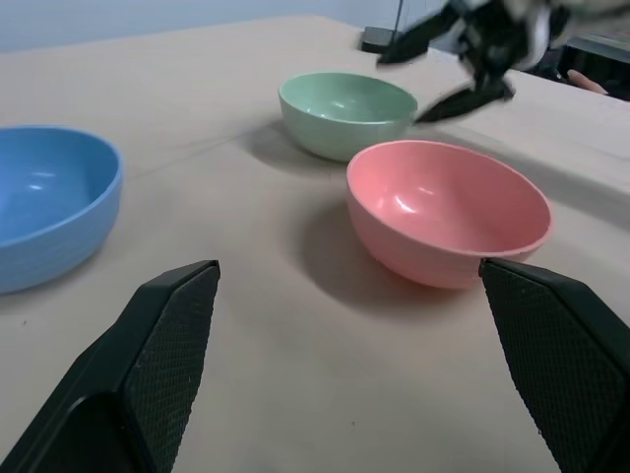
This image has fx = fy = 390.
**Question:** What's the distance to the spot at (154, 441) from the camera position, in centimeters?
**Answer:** 6.3 centimeters.

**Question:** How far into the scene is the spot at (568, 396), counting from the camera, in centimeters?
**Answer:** 6.7 centimeters.

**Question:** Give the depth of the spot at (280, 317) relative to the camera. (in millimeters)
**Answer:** 228 millimeters.

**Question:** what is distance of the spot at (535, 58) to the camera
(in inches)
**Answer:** 12.1 inches.

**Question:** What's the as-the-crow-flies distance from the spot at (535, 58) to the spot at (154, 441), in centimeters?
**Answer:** 36.4 centimeters.

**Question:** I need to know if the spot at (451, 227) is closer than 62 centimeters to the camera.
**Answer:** Yes.

